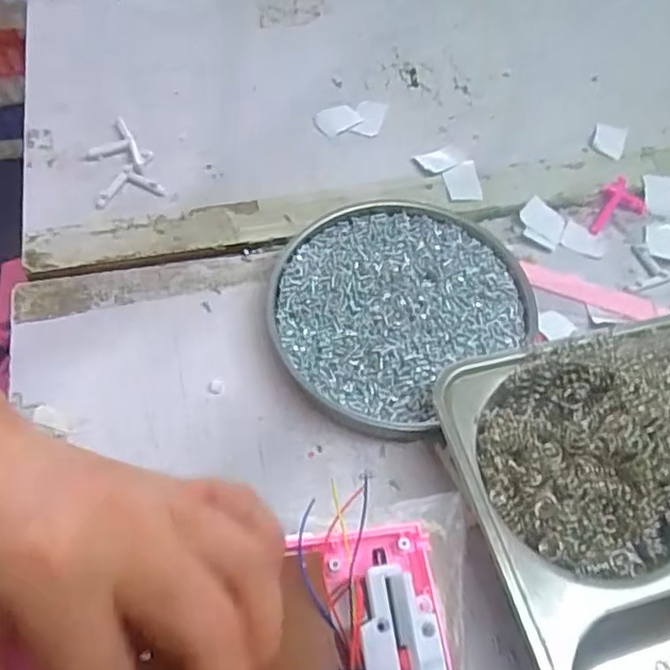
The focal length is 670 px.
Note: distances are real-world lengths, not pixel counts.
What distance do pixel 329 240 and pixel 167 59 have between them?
20.4cm

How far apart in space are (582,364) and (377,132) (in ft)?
0.691

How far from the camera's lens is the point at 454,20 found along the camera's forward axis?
499mm

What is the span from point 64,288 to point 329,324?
149 millimetres

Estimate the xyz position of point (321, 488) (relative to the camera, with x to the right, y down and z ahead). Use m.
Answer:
(-0.006, 0.073, 0.319)

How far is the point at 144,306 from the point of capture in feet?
1.203

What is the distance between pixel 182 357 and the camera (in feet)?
1.139

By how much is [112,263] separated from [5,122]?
3.327 ft

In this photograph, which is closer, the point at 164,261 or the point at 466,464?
the point at 466,464

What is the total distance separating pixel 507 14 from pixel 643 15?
101 millimetres

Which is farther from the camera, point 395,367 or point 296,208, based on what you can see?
point 296,208

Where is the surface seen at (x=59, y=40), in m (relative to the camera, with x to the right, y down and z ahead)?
(-0.195, -0.208, 0.473)

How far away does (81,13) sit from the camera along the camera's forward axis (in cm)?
49.0

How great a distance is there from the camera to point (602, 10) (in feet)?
1.657

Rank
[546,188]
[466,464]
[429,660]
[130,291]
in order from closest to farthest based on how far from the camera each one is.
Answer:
1. [429,660]
2. [466,464]
3. [130,291]
4. [546,188]

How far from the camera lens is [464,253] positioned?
1.198 ft

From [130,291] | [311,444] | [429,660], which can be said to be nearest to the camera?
[429,660]

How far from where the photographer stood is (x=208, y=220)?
0.387 metres

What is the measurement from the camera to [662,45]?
1.592 feet

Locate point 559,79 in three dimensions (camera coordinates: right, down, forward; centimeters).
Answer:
(15.7, -17.8, 46.7)

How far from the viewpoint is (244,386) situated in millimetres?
342

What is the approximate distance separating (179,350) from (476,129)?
24.2cm

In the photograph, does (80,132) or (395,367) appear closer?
(395,367)
